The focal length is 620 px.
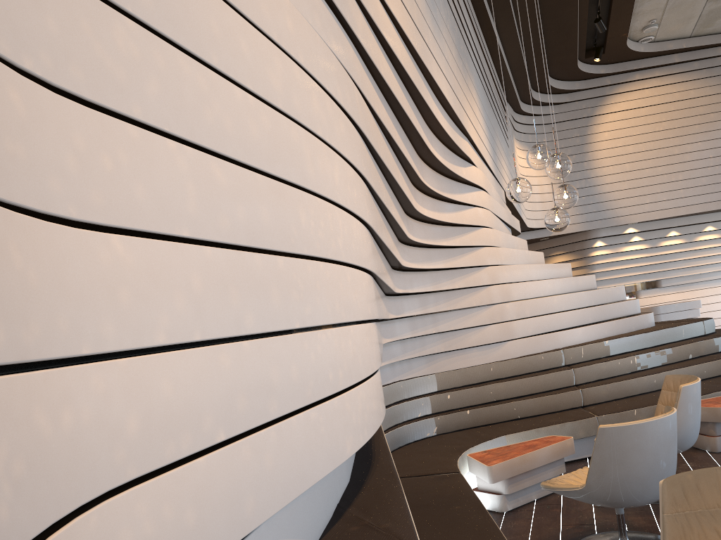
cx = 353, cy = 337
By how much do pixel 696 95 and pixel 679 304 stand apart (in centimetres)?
427

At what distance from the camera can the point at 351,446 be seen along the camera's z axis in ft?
5.51

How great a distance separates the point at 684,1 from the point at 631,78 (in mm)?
2071

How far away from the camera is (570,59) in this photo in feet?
38.1

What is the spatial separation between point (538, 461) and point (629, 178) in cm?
1051

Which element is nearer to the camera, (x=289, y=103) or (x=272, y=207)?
(x=272, y=207)

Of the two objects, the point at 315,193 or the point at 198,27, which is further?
the point at 315,193

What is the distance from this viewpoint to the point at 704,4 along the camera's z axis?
10967mm

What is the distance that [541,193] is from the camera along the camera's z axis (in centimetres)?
1309

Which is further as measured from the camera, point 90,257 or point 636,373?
point 636,373

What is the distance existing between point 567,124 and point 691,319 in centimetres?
706

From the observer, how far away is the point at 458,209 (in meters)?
5.32

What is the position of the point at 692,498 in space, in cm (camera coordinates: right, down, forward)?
(116, 55, 212)

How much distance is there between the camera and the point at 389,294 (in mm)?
4700

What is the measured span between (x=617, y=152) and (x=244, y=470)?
13.8 meters

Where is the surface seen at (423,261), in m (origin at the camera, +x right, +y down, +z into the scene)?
(0.56, -0.61, 4.99)

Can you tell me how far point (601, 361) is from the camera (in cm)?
611

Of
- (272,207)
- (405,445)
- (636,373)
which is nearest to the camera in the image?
(272,207)

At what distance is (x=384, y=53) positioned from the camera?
290 cm

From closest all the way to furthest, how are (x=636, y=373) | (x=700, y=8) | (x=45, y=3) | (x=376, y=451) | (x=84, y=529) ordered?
(x=84, y=529) → (x=45, y=3) → (x=376, y=451) → (x=636, y=373) → (x=700, y=8)

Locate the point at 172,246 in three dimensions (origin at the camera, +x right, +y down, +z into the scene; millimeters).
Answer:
(-298, -149, 1022)

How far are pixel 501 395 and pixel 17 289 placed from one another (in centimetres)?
530

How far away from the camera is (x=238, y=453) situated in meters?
1.13
